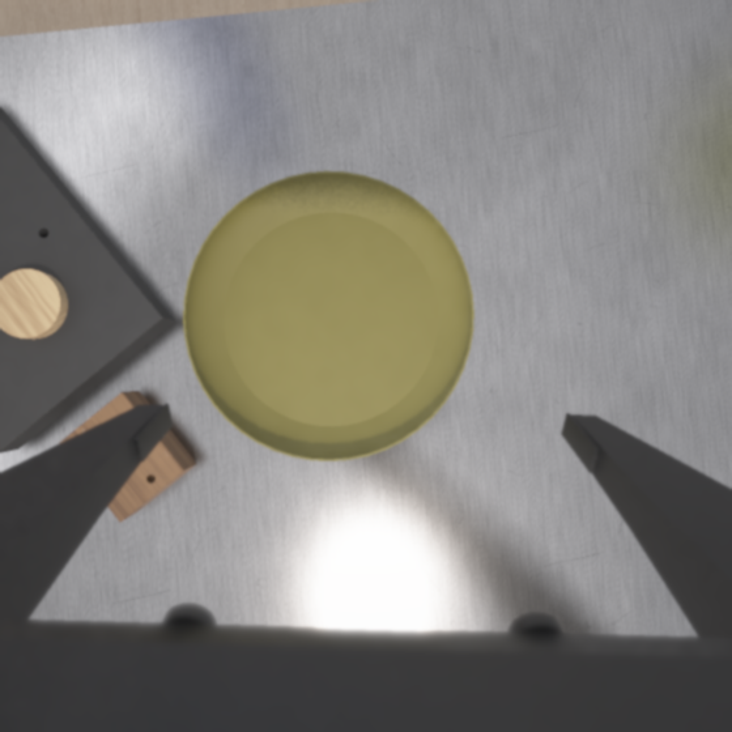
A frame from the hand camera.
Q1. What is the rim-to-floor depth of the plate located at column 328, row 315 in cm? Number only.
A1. 1.7

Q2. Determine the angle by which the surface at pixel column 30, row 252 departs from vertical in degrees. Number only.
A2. 90

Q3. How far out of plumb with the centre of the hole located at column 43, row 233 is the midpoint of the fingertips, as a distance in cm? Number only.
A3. 22.9

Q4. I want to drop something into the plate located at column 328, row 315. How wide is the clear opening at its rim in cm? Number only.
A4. 17.8

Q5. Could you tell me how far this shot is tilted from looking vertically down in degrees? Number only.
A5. 1

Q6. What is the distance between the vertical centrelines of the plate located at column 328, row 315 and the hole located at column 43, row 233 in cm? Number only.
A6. 18.8

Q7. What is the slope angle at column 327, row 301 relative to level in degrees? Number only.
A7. 0

